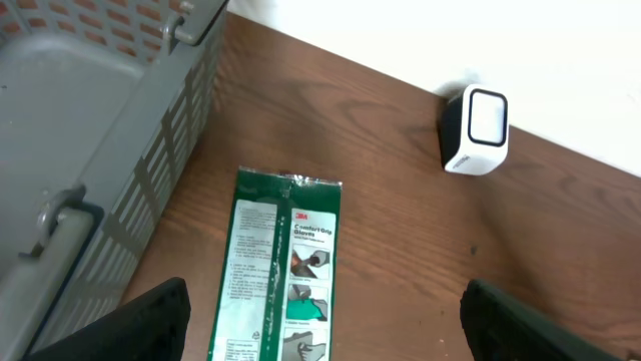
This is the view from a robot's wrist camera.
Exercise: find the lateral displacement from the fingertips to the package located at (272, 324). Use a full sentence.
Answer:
Measured left/right from the fingertips, the package located at (272, 324) sits 0.059 m to the left.
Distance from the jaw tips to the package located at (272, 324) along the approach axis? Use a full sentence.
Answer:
The package located at (272, 324) lies ahead of the gripper tips, along the gripper axis, by 0.195 m.
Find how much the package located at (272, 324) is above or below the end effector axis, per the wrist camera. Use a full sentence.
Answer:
Measured in the wrist cam image, the package located at (272, 324)'s vertical distance from the end effector's aim line is 0.243 m down.
